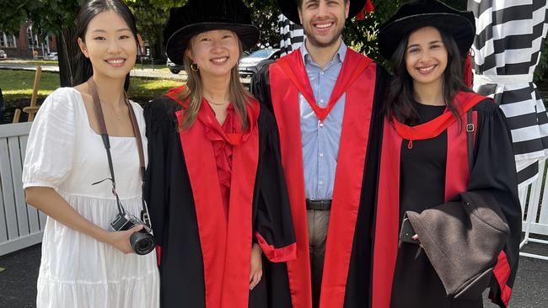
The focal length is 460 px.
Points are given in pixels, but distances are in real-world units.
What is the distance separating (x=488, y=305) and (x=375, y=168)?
1.84m

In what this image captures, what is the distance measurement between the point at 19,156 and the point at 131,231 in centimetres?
307

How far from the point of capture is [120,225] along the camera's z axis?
1820mm

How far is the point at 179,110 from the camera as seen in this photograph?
2.21m

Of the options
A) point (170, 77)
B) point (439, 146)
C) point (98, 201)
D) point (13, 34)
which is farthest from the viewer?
point (170, 77)

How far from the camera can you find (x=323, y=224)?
8.37ft

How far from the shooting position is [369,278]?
254cm

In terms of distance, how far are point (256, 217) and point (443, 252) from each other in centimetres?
91

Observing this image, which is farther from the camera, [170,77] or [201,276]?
[170,77]

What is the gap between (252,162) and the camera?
7.43 ft

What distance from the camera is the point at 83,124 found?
70.4 inches

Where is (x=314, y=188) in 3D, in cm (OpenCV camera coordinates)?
(22, 19, 249)

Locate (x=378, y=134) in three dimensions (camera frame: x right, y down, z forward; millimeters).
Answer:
(562, -107, 2480)

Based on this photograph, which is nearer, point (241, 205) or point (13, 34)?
point (241, 205)

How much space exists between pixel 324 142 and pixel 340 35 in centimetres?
62

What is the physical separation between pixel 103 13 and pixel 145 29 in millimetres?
18680

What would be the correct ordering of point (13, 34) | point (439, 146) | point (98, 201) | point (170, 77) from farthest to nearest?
1. point (170, 77)
2. point (13, 34)
3. point (439, 146)
4. point (98, 201)

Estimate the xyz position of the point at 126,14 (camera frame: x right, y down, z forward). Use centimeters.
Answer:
(-62, -58, 192)

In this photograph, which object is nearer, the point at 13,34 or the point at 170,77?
the point at 13,34

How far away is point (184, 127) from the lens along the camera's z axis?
216 centimetres

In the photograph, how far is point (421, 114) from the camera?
229cm

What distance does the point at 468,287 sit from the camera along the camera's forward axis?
2.00 m

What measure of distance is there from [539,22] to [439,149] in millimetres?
1322
